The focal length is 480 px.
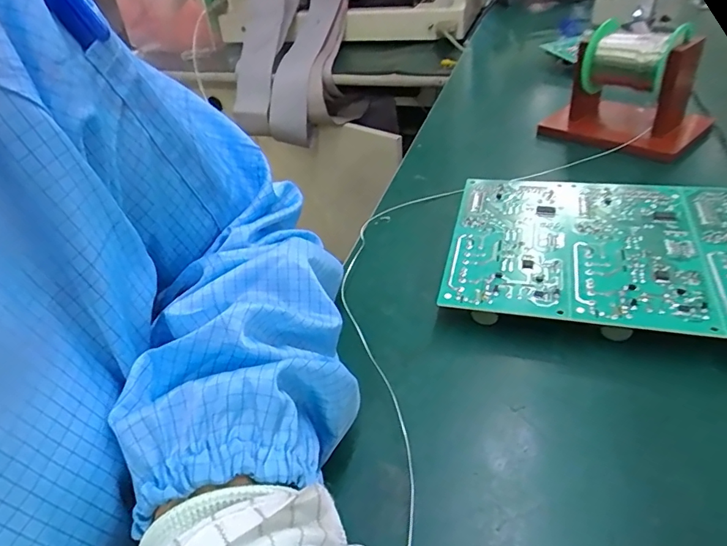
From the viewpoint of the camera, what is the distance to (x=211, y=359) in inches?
7.48

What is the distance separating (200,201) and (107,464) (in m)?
0.14

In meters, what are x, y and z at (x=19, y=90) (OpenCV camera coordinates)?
(-0.110, -0.058, 0.152)

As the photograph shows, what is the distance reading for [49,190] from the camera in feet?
0.53

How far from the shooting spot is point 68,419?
0.17 m

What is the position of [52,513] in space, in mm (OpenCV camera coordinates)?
(-101, 78, 156)

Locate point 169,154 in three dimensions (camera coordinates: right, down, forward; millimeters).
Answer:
(-94, -57, 230)

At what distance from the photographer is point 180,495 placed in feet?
0.52

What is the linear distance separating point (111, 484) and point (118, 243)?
9.0 cm

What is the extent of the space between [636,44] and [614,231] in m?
0.24

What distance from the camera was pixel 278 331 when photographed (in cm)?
21.8

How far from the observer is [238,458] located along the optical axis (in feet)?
0.53

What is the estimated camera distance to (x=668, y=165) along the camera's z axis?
0.46 m

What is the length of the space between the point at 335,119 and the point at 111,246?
940 millimetres

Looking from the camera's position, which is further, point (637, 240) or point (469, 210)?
point (469, 210)

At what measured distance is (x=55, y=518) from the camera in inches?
6.16

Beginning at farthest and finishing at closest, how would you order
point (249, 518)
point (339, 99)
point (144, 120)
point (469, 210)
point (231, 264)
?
point (339, 99) → point (469, 210) → point (231, 264) → point (144, 120) → point (249, 518)

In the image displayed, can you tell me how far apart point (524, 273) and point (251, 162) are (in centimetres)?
18.5

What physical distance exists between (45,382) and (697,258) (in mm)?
343

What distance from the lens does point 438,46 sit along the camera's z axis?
3.419ft

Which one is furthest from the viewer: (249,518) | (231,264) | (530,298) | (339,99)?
(339,99)

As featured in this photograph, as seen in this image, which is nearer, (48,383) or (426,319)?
(48,383)

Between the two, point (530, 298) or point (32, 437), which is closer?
point (32, 437)
